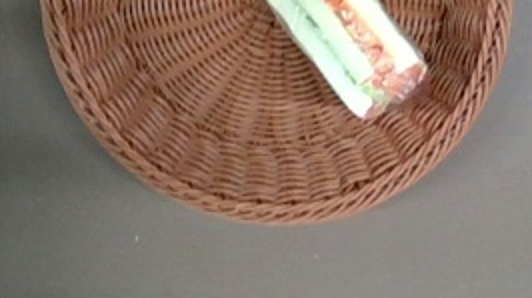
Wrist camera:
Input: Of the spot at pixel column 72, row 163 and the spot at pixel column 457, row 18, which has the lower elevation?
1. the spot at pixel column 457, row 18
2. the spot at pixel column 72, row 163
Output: 2
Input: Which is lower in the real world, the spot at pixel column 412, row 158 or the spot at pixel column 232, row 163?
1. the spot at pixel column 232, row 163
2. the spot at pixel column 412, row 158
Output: 1
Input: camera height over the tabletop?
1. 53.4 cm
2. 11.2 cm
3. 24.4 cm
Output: 1
